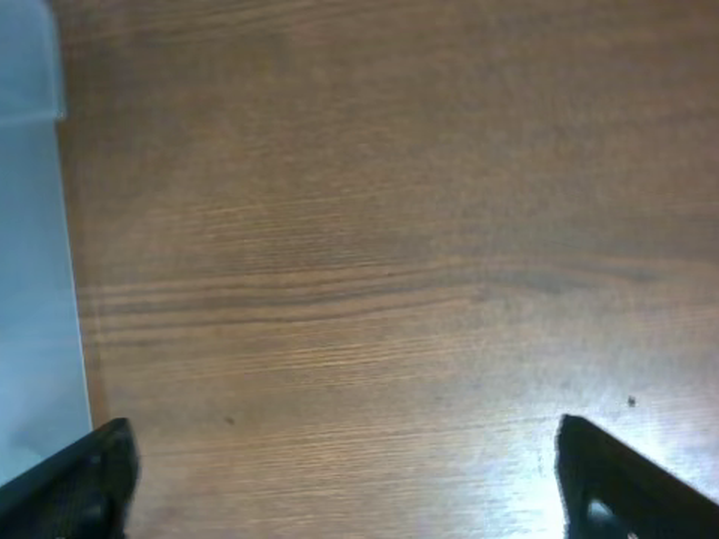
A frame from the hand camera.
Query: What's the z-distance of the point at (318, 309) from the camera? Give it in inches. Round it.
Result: 11 in
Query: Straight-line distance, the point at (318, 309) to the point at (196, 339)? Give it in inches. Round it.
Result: 3 in
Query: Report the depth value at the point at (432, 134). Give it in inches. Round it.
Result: 11 in
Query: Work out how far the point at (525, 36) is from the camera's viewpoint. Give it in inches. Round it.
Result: 11 in
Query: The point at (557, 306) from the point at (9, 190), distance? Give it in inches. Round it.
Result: 13 in
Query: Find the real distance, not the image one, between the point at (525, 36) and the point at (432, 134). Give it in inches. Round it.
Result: 3 in
